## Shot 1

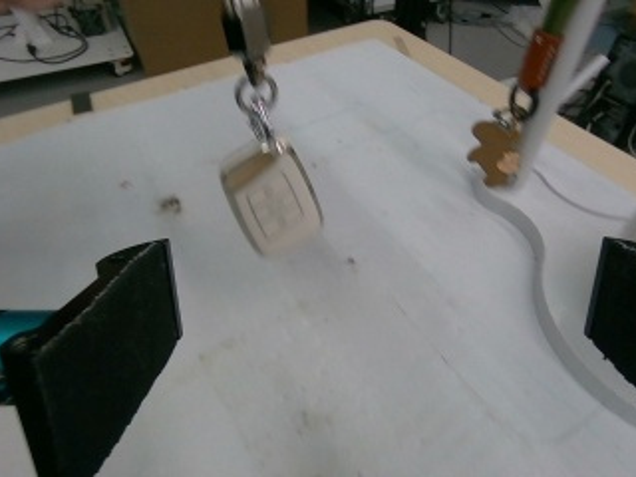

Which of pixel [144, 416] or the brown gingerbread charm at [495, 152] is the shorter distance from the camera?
Pixel [144, 416]
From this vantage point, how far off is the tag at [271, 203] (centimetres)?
19.2 centimeters
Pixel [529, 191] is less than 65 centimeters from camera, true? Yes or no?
Yes
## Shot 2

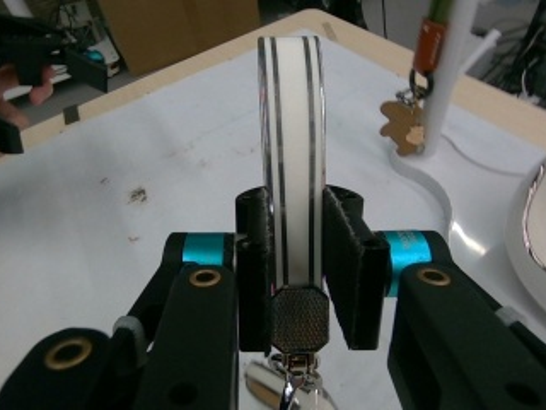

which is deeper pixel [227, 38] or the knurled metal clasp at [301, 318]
Pixel [227, 38]
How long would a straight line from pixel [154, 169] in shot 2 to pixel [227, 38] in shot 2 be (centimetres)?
171.2 centimeters
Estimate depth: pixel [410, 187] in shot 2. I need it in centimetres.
34.0 centimeters
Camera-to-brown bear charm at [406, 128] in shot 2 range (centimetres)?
32.2 centimeters
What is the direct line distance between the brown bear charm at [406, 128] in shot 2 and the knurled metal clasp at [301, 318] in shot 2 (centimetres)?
27.4 centimeters
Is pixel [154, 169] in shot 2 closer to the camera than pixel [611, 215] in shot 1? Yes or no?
No
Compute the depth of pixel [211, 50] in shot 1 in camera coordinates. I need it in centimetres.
180.6 centimeters
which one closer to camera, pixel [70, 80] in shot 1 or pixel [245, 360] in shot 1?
Pixel [245, 360] in shot 1
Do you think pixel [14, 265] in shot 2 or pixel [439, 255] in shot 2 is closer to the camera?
Pixel [439, 255] in shot 2
